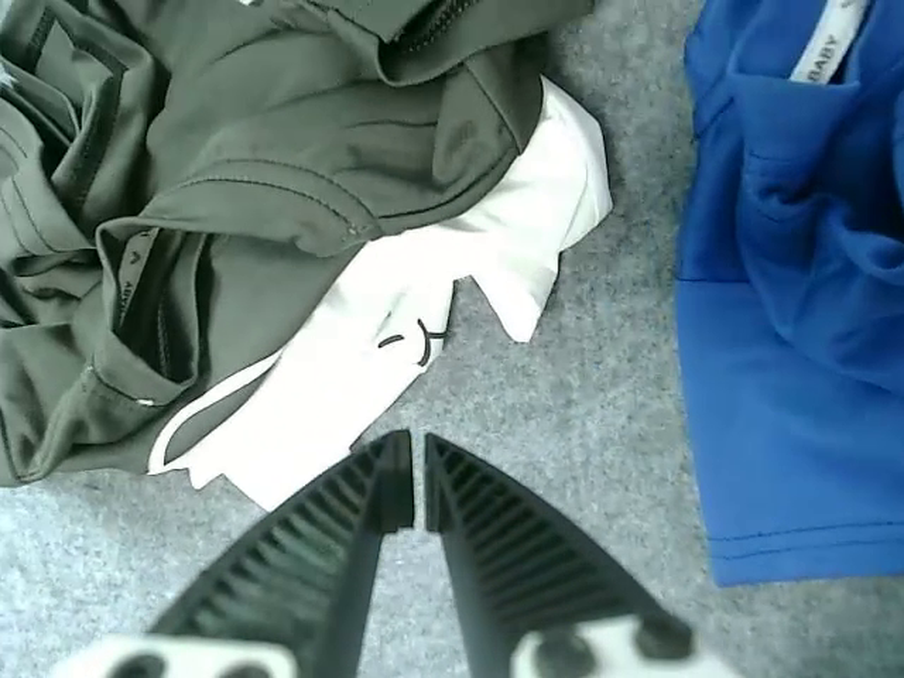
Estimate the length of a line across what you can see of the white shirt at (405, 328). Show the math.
Real size ≈ 18.2 cm
Endpoints: (235, 483), (604, 148)
Apparent size = √((604 − 235)² + (483 − 148)²) = 498 px
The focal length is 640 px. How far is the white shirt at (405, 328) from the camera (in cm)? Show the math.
Depth = focal length × real size / apparent size = 640 × 18.2 / 498 = 23.4 cm
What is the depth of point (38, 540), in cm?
30.2
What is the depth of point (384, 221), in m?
0.187
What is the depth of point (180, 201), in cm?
20.2
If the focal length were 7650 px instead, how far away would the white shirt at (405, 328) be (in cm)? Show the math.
Depth = focal length × real size / apparent size = 7650 × 18.2 / 498 = 279.6 cm
